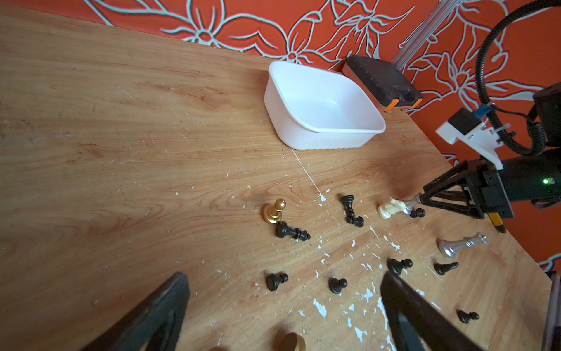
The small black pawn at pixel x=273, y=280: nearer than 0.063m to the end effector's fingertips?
no
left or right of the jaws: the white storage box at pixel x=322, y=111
right
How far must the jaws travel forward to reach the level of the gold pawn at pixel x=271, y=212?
about 5.3in
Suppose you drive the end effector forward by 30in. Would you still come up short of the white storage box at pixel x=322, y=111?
no
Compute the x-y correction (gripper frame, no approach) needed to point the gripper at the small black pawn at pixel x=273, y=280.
0.4in left; 4.0in down
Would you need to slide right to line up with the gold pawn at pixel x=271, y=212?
no
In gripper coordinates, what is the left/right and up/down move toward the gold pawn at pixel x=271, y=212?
0.6in left; 2.7in down
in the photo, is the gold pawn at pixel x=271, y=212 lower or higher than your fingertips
higher
